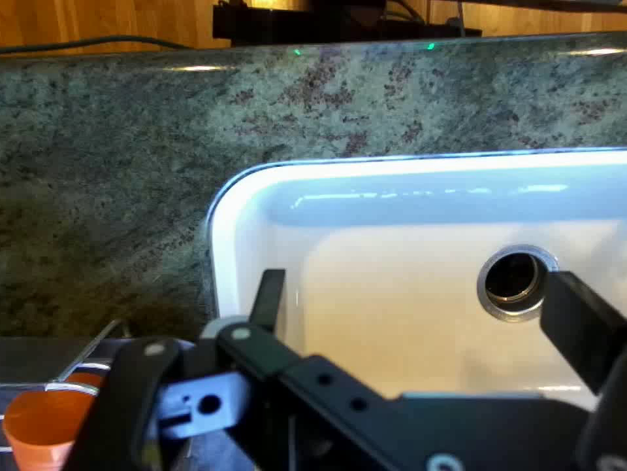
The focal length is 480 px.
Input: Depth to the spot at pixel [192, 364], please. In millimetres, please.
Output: 113 mm
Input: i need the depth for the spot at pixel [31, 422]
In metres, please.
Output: 0.356 m
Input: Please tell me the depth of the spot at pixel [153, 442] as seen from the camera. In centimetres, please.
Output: 8.6 cm
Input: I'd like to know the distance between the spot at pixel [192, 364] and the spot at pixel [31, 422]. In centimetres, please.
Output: 32.0 cm
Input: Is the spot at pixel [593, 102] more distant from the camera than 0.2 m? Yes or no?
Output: yes
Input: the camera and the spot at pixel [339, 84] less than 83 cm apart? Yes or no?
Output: yes
